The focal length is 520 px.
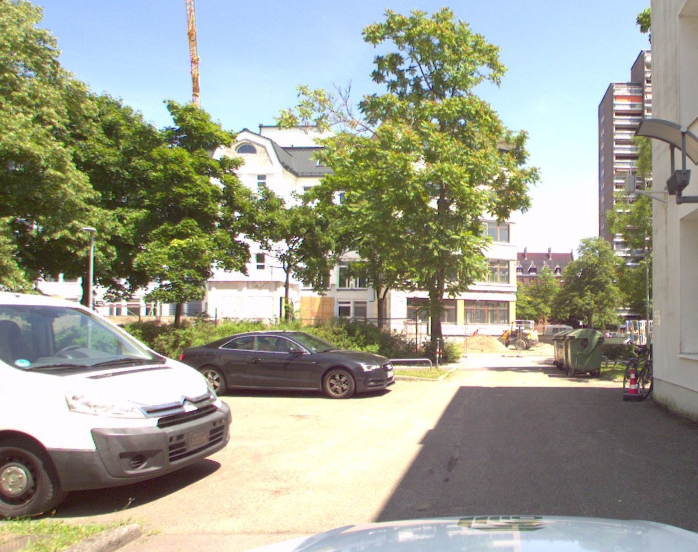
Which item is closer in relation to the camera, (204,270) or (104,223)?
(104,223)

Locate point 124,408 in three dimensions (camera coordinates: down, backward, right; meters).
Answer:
(1.16, -5.16, -1.84)

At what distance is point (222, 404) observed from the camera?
20.1 feet

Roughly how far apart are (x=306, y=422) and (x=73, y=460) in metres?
4.17

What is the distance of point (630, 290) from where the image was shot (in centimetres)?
2307

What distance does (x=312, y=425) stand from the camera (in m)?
8.20

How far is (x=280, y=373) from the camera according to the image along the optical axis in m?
11.4

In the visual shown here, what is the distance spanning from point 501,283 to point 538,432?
4630cm

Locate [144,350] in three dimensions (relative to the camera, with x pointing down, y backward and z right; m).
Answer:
(0.85, -6.65, -2.16)

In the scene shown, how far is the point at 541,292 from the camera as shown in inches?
2676

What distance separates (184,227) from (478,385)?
44.2 ft

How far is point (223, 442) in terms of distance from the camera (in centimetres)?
581

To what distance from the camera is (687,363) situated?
7.11 metres

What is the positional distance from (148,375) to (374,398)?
5981 millimetres

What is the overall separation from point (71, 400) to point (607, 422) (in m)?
6.50

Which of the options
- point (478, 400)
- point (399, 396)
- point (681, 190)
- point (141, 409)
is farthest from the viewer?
point (399, 396)

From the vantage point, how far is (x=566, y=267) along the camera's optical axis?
59835 millimetres

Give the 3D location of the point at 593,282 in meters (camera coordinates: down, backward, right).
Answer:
(0.52, -58.23, 29.63)

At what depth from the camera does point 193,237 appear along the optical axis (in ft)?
70.1

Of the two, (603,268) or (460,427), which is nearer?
(460,427)

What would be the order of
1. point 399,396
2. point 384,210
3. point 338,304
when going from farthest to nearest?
1. point 338,304
2. point 384,210
3. point 399,396

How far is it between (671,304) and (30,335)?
896 cm

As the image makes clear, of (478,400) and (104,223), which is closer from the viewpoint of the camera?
(478,400)
